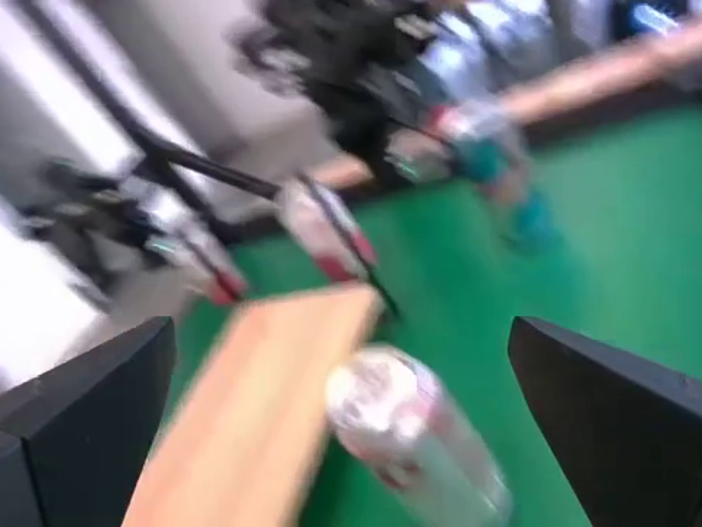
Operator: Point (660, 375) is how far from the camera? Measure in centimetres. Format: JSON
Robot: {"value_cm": 8.0}
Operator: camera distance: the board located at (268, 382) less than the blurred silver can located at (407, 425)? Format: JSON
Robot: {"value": false}
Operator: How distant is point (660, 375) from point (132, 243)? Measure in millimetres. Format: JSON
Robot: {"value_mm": 1071}
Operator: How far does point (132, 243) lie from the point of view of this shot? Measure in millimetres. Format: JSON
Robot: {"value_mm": 1009}
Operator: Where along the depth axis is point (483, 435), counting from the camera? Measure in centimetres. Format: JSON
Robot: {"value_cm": 35.4}
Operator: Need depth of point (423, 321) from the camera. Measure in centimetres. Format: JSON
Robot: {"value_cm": 47.7}
